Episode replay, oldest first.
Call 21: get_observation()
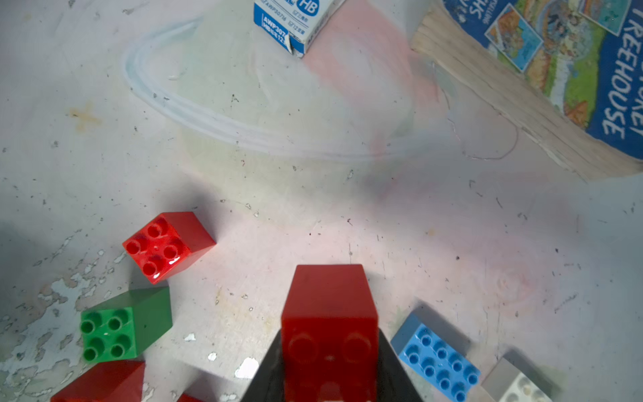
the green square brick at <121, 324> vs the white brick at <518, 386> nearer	the green square brick
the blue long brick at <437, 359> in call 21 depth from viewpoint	0.179m
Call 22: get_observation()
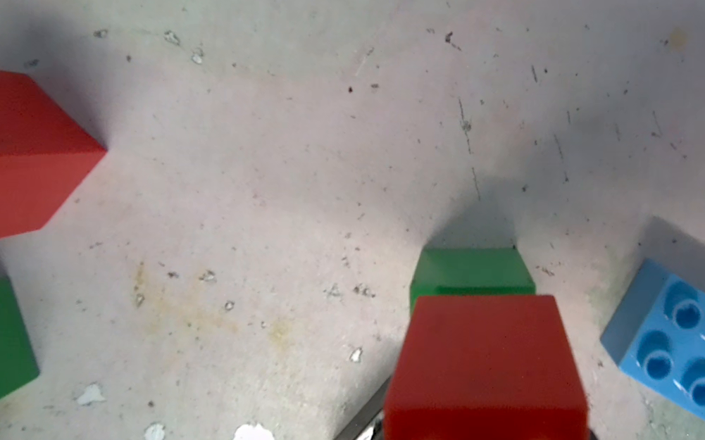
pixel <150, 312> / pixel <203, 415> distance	0.037m
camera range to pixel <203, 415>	0.183m
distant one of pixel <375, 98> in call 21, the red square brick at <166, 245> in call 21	pixel <375, 98> in call 21
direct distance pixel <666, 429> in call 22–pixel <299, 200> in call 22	0.145m
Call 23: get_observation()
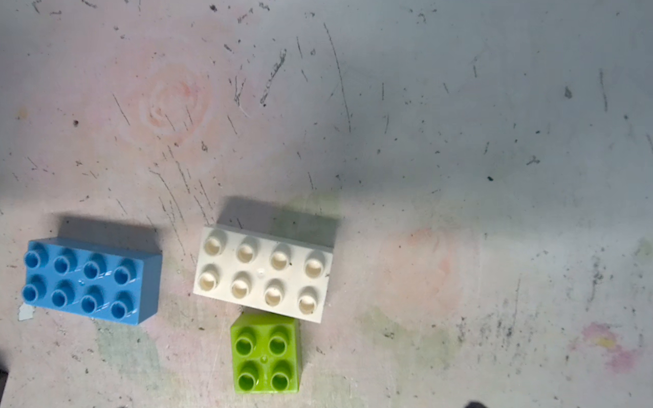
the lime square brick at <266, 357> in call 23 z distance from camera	0.163m
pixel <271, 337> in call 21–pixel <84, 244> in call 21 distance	0.171m
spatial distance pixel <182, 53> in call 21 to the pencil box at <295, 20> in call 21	0.101m
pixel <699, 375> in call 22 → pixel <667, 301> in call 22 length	0.022m
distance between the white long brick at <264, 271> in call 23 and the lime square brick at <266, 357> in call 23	0.040m
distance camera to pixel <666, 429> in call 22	0.149m
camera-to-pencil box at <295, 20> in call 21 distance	0.181m
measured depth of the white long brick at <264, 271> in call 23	0.163m
